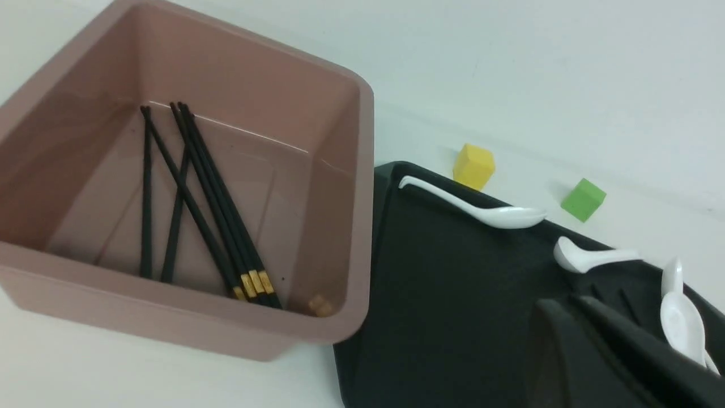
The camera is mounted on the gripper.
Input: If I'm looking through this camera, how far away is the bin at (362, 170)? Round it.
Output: About 39 centimeters.
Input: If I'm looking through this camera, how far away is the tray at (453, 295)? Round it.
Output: About 46 centimeters.
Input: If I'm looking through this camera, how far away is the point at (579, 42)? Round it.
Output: About 63 centimeters.
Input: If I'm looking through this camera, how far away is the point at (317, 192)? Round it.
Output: About 46 centimeters.
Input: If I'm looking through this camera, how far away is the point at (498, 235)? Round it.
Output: About 55 centimeters.
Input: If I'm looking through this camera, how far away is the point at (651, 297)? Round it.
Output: About 56 centimeters.
